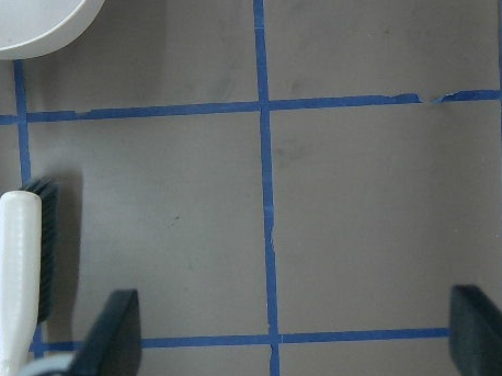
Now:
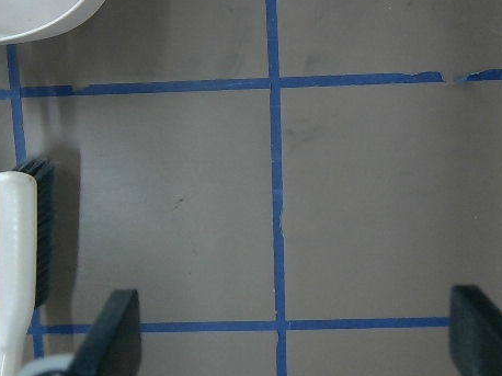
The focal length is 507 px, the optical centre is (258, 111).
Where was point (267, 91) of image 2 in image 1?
[258, 113]
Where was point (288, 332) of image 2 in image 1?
[281, 346]
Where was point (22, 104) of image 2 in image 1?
[28, 129]
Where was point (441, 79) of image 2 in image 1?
[418, 100]
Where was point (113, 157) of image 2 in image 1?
[113, 177]
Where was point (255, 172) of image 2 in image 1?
[247, 190]
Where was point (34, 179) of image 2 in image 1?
[39, 197]
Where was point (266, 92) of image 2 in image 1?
[257, 114]
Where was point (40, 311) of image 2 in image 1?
[41, 328]
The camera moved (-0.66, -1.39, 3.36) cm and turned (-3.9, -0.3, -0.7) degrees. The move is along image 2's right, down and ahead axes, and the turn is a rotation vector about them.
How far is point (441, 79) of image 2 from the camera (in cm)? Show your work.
In image 1: (418, 100)
Lens distortion: small
Without the rotation = (418, 100) rotated by (3.9, 0.3, 0.7) degrees = (422, 67)
Disparity in x = 422 - 441 = -19 px
Pixels from centre = 422 - 258 = 164 px
Depth = (focal length * move right - pixels from centre * move ahead) / disparity = (507 * (-0.66) - 164 * 3.36) / (-19) = (-334.62 - 551.04) / (-19) = -885.66 / (-19) = 46.6 cm
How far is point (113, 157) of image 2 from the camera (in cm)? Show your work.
In image 1: (113, 177)
Lens distortion: small
Without the rotation = (113, 177) rotated by (3.9, 0.3, 0.7) degrees = (116, 140)
Disparity in y = 140 - 157 = -17 px
Pixels from centre = 140 - 111 = 29 px
Depth = (focal length * move down - pixels from centre * move ahead) / disparity = (507 * (-1.39) - 29 * 3.36) / (-17) = (-704.73 - 97.44) / (-17) = -802.17 / (-17) = 47.2 cm
